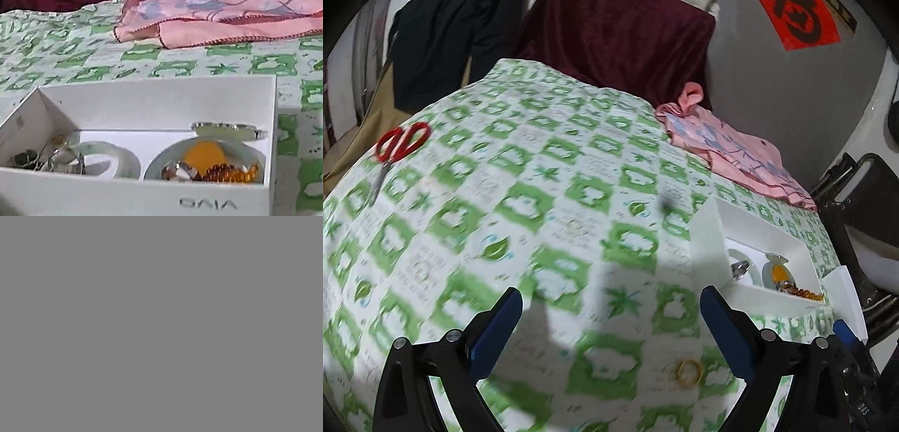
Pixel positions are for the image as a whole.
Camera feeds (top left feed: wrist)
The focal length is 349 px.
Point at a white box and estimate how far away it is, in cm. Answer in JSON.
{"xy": [132, 206], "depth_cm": 16.8}
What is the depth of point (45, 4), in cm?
62.7
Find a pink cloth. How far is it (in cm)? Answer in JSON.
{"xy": [302, 4], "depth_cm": 36.8}
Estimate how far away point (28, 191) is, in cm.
18.7
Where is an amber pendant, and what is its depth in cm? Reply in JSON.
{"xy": [210, 156], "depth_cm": 20.8}
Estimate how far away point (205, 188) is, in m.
0.148
